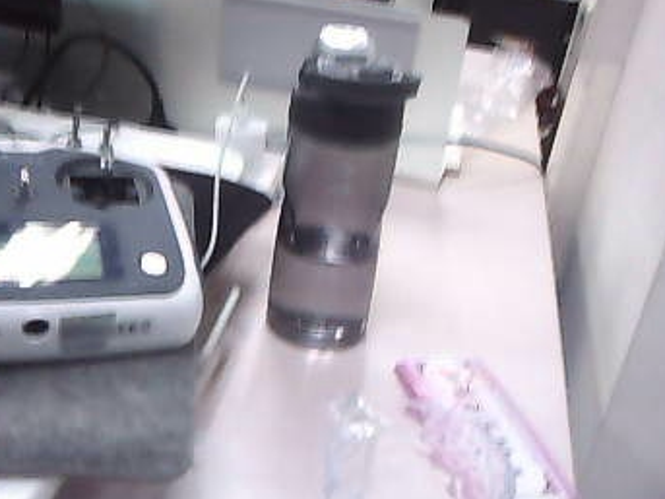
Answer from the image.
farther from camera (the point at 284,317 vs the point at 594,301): the point at 594,301
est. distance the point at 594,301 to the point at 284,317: 26.6 cm
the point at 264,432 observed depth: 50.7 cm
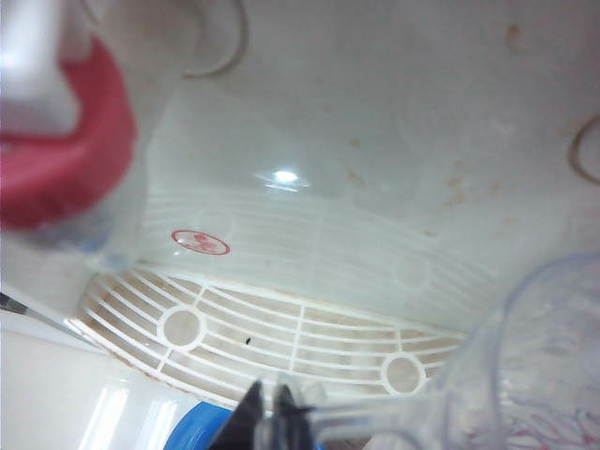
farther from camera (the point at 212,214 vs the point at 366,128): the point at 212,214
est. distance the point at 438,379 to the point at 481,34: 19.6 cm
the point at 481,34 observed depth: 7.2 cm
